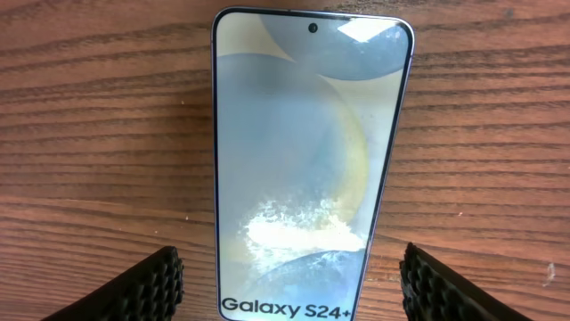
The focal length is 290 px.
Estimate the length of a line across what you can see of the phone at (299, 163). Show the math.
Actual span ≈ 7.3 cm
Edges: (215, 163), (387, 163)
Span in pixels = 387 - 215 = 172 px
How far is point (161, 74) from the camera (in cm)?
12.1
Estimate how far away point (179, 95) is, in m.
0.124
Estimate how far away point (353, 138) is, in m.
0.118
